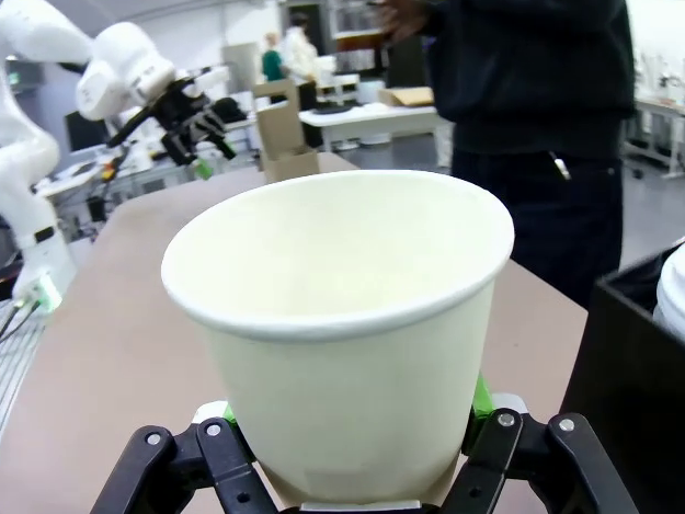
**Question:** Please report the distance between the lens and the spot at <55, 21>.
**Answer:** 53.3 centimetres

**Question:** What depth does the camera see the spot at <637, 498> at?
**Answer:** 12.7 centimetres

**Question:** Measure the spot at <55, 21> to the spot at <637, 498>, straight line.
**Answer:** 99.8 centimetres

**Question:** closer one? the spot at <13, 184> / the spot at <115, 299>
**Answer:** The spot at <115, 299>

